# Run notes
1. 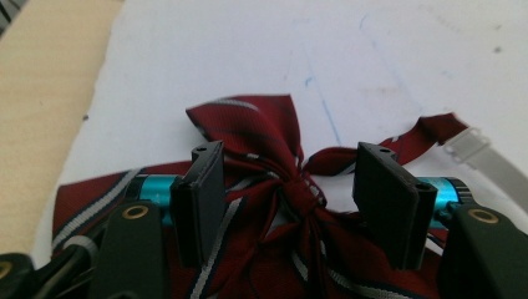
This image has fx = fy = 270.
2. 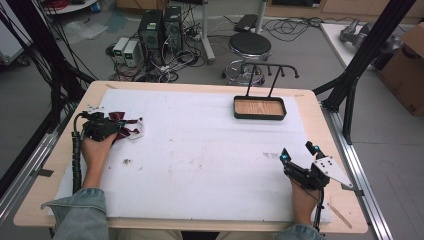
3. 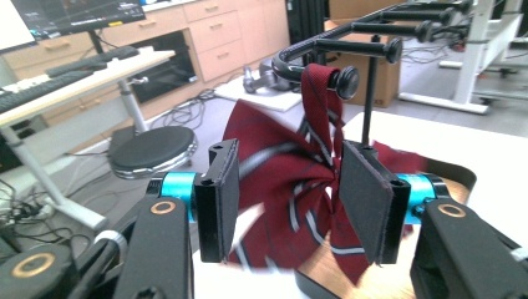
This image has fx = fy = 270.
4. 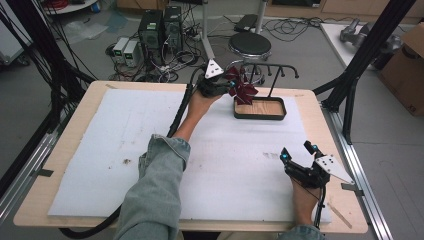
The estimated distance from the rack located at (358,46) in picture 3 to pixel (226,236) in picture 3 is 12.4 cm.
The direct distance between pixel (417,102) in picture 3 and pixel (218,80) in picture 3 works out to 182.9 cm.
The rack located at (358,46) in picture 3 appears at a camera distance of 14.8 cm.
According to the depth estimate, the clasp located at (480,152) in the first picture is 12.2 cm from the camera.
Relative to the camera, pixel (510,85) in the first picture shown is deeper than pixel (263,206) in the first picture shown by 7.7 cm.
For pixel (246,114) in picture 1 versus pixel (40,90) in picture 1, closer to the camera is pixel (246,114) in picture 1.
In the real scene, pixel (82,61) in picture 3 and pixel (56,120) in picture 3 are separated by 52.5 cm, point to point.
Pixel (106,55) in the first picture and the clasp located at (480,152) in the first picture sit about 22.3 cm from each other.
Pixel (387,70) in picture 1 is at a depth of 18.0 cm.
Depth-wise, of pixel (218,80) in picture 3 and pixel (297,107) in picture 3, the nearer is pixel (297,107) in picture 3.
